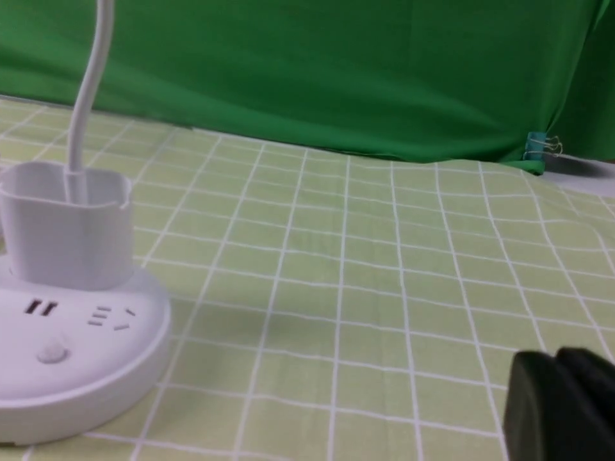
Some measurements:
1. Identify the one closer to the camera: the point at (184, 72) or the point at (209, 242).
point at (209, 242)
2. At which pixel can you see the cup, and how far away, in centimetres?
(66, 224), 32.0 cm
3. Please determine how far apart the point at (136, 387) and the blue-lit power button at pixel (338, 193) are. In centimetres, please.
Blue-lit power button not visible.
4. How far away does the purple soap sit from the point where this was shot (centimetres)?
Not in the image.
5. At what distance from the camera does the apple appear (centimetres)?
Can't see any apple.
6. The point at (211, 250) is how far from the camera (centimetres)?
45.1
